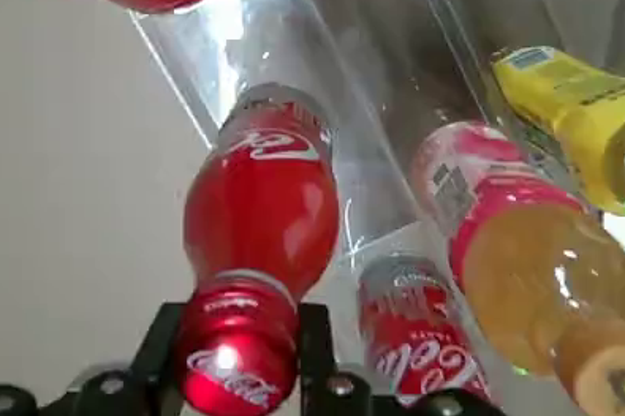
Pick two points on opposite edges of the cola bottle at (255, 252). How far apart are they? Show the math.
Physical span ≈ 4.4 cm
Edges: (185, 248), (330, 257)
Span in the image = √((330 - 185)² + (257 - 248)²) = 145 px
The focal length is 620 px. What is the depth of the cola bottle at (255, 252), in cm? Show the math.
Distance from the camera = focal length · physical span / span in the image = 620 · 4.4 / 145 = 18.8 cm
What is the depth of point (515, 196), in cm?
27.3
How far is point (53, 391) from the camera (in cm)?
55.1
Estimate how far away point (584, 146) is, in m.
0.30
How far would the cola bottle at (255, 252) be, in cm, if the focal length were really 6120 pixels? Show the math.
Distance from the camera = focal length · physical span / span in the image = 6120 · 4.4 / 145 = 185.7 cm
